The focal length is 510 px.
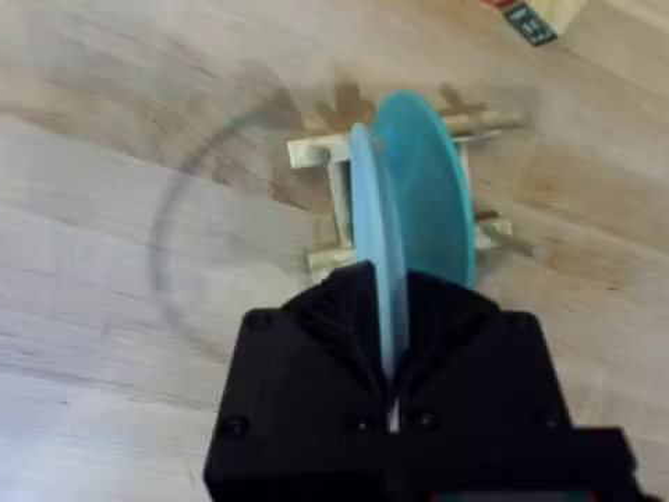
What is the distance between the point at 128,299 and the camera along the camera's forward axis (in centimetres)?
30.5

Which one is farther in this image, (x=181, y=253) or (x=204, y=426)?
(x=204, y=426)

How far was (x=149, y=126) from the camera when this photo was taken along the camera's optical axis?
11.33 inches

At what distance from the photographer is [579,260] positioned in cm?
33.4

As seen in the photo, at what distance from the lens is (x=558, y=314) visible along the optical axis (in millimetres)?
340

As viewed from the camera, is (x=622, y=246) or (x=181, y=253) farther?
(x=622, y=246)

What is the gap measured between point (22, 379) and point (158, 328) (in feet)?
0.253

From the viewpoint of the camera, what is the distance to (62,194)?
0.290 metres

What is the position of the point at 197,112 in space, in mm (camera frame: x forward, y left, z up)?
(289, 75, 77)

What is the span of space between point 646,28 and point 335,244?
0.243 m

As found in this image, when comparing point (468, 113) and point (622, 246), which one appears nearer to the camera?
point (468, 113)

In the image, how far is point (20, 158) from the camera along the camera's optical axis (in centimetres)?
28.4

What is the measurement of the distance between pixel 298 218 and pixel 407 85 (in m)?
0.102

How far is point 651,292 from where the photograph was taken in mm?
345

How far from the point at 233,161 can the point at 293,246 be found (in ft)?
0.196

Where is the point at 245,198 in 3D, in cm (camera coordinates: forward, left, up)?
(30.1, 5.1, 3.0)

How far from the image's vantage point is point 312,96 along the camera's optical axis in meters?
0.293
